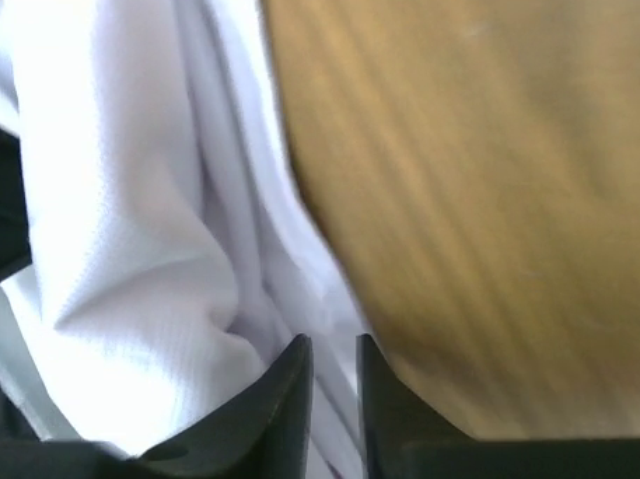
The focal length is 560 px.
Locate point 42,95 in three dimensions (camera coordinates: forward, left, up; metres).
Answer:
(0.120, 0.058, 0.030)

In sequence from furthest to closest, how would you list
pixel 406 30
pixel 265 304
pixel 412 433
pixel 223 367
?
pixel 265 304, pixel 223 367, pixel 406 30, pixel 412 433

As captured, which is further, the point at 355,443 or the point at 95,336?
the point at 355,443

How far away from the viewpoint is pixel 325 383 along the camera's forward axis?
17.1 centimetres

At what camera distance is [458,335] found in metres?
0.133

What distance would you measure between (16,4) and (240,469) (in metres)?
0.111

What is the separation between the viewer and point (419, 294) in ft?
0.448

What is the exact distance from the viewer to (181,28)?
0.135 m

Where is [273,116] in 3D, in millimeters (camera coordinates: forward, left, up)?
(139, 11, 30)

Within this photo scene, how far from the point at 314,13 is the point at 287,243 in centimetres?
6.0

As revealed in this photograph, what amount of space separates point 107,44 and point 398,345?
101mm

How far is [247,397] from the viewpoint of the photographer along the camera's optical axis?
0.327 ft

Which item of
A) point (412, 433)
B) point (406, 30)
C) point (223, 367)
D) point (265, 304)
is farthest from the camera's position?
point (265, 304)

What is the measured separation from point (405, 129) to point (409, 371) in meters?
0.070

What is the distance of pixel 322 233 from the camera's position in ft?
0.499

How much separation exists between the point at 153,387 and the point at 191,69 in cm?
7.7

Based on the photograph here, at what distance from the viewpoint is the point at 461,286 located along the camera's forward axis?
0.412 feet

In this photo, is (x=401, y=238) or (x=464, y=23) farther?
(x=401, y=238)

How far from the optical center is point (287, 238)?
15.4cm

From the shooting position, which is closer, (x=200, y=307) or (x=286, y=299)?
(x=200, y=307)

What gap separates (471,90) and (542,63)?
0.048 ft

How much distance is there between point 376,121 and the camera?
12.2cm

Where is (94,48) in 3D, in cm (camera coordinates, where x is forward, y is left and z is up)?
(11.8, 4.6, 3.9)
